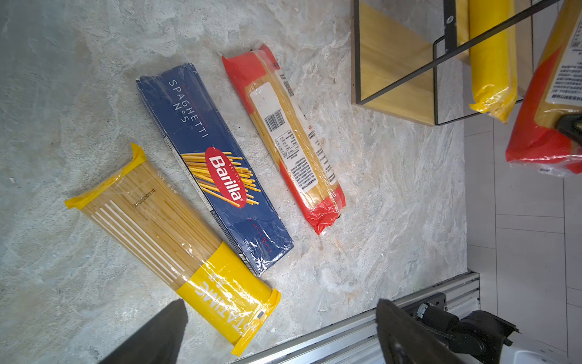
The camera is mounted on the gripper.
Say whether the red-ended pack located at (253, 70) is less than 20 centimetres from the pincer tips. no
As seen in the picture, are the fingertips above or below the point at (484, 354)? above
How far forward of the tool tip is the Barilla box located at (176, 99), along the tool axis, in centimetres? 20.2 centimetres
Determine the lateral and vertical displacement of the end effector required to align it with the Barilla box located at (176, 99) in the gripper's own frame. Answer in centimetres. left 12.8 centimetres, up 6.9 centimetres
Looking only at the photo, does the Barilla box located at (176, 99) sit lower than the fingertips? no
